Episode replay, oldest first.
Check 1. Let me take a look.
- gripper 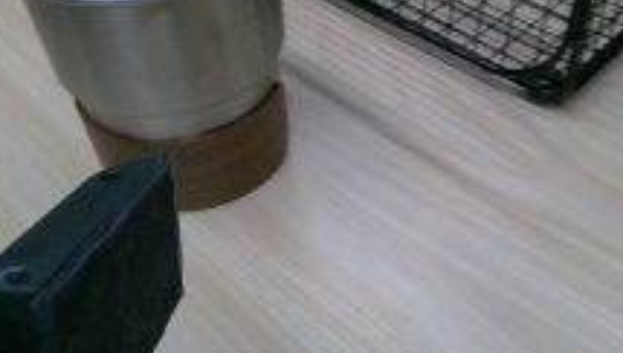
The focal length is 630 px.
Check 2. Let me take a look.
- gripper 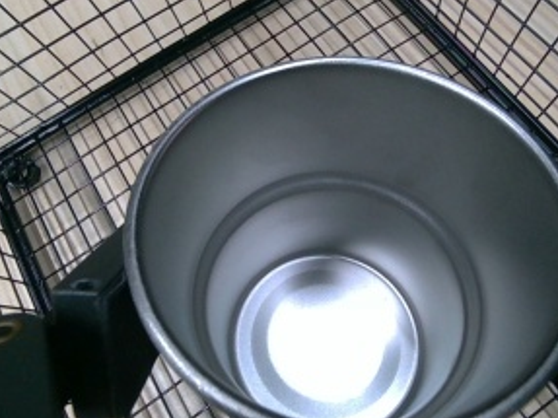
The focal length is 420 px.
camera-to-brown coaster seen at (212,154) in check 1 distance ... 20.1 centimetres
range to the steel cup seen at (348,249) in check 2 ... 11.8 centimetres
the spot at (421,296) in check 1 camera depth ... 18.8 centimetres
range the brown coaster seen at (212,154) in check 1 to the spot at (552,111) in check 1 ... 13.2 centimetres
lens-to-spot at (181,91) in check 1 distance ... 17.9 centimetres
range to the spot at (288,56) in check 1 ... 27.2 centimetres
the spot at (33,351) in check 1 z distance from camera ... 6.3 centimetres
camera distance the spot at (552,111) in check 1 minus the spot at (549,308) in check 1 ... 5.7 centimetres
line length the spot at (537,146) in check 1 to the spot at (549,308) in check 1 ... 6.8 centimetres
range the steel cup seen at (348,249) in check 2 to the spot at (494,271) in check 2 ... 4.2 centimetres
